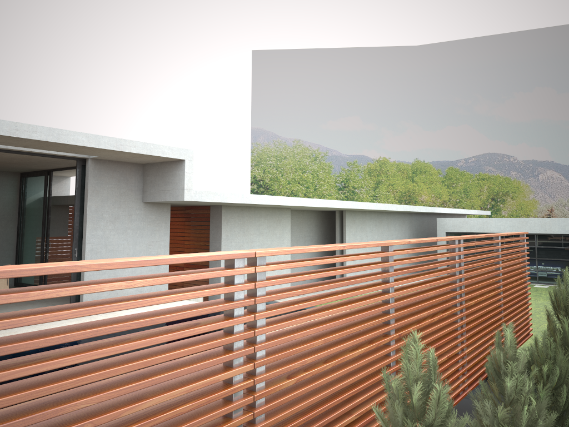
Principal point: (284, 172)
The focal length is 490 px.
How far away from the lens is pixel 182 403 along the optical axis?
231 cm

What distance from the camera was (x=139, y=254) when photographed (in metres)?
11.7

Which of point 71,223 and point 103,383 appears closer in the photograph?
point 103,383

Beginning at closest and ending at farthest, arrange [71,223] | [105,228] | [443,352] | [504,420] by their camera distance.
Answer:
[504,420], [443,352], [105,228], [71,223]

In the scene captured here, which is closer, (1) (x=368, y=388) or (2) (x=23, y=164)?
(1) (x=368, y=388)

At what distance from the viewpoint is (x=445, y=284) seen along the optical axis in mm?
5346

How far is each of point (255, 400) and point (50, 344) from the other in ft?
4.15

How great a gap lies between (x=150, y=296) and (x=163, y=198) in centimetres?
942

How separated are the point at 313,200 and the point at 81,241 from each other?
6.88 m

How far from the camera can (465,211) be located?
27.0m

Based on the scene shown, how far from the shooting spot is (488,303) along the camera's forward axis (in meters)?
6.31

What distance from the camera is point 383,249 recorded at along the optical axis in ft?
13.8

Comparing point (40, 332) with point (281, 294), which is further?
point (281, 294)

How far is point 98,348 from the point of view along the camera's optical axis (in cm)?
196

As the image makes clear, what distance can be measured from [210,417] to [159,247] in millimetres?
10164

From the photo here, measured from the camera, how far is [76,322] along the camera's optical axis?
919cm

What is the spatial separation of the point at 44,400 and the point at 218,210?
12247 millimetres

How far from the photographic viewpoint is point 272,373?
2.79m

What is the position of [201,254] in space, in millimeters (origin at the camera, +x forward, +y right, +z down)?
(2476, -419, 414)

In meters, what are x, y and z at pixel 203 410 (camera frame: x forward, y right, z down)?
(2.45, -0.41, 1.19)

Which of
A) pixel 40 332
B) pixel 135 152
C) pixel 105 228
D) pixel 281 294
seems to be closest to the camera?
pixel 40 332

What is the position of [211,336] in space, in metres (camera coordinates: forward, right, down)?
(2.56, -0.38, 0.85)

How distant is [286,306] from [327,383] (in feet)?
2.72
